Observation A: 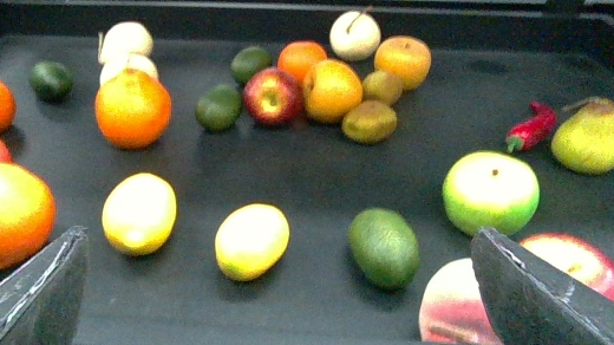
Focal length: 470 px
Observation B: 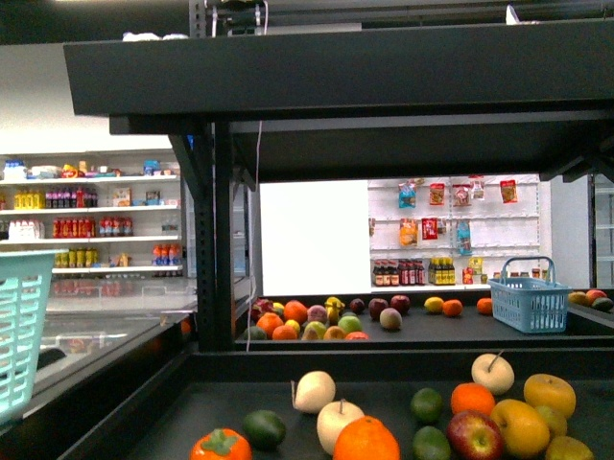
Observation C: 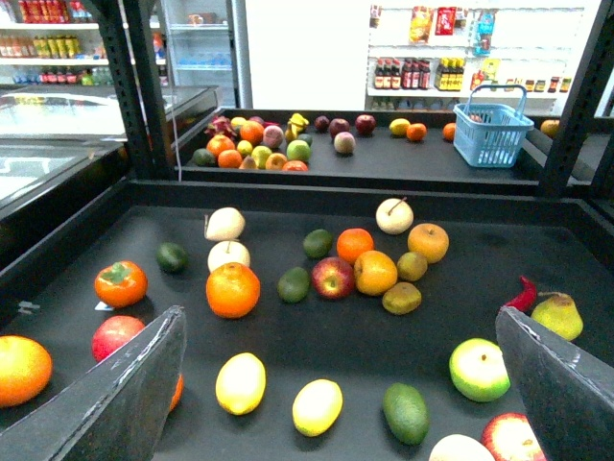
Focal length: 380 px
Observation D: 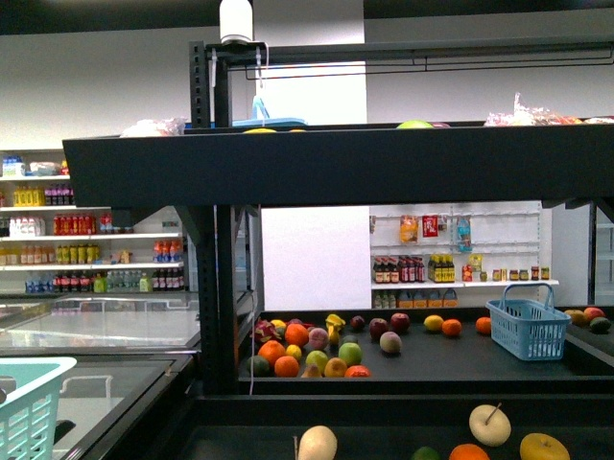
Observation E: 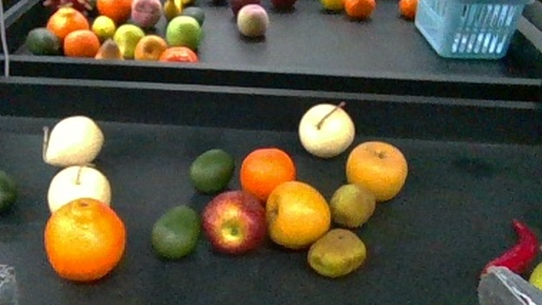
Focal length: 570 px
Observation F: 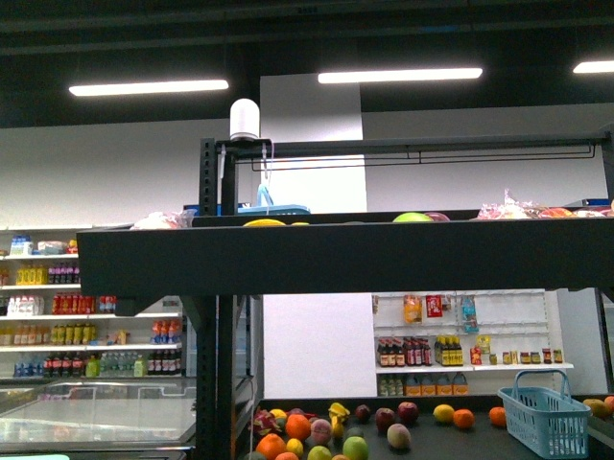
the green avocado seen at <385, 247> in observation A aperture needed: 3 inches
